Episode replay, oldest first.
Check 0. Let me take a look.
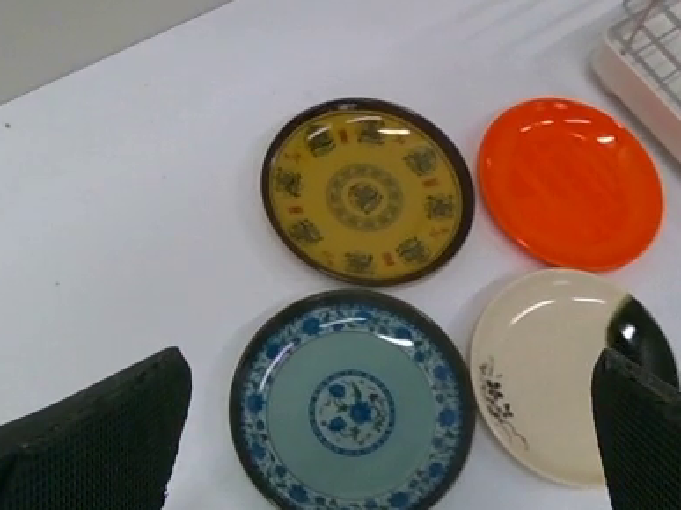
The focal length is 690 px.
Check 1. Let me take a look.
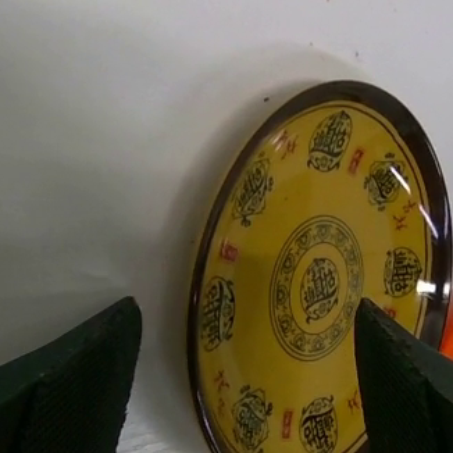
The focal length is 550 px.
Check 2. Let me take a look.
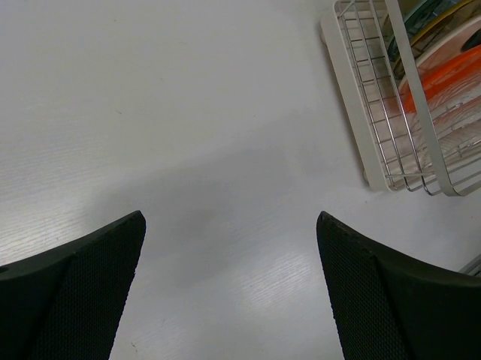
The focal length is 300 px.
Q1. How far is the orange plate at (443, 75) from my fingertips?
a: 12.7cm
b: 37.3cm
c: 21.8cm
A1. b: 37.3cm

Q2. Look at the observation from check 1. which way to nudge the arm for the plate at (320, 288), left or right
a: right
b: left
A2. a: right

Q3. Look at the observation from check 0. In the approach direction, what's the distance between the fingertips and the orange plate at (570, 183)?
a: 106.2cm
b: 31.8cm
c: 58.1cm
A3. b: 31.8cm

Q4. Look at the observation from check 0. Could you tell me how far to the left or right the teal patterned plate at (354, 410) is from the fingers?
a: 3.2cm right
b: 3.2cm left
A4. b: 3.2cm left

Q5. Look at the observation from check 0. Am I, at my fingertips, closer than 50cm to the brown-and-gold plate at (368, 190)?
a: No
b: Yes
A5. b: Yes

